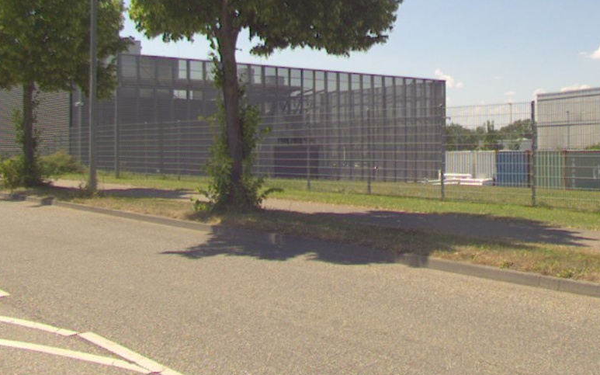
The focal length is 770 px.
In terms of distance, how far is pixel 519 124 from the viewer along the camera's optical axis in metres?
15.4

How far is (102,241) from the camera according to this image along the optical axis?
39.5 feet

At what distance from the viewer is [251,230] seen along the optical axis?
11664 mm

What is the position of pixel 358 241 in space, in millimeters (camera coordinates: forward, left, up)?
(9859, -751, -661)

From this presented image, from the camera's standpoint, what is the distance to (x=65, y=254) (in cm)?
1078

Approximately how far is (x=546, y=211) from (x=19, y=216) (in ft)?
35.1

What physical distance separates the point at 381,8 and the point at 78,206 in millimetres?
8347

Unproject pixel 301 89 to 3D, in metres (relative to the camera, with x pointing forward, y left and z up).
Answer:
(60.34, -0.17, 7.42)

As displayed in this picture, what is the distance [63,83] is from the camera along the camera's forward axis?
73.0ft

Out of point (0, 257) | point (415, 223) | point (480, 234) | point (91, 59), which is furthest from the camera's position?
point (91, 59)

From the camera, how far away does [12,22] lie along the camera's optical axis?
2014 centimetres

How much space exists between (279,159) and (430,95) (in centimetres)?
4922

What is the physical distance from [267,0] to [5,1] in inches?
404

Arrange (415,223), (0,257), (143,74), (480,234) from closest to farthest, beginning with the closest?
1. (0,257)
2. (480,234)
3. (415,223)
4. (143,74)

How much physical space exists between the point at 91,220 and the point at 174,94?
1563 inches

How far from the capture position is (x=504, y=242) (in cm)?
977

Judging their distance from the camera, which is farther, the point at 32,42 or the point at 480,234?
the point at 32,42

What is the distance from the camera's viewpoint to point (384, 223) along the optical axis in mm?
13231

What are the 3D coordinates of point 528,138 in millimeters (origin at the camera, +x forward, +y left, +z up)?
(15021, -4533, 928)

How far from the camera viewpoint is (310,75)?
6095 centimetres

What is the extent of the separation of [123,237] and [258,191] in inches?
93.9

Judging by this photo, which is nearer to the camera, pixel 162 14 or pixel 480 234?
pixel 480 234

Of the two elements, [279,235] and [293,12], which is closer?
[279,235]
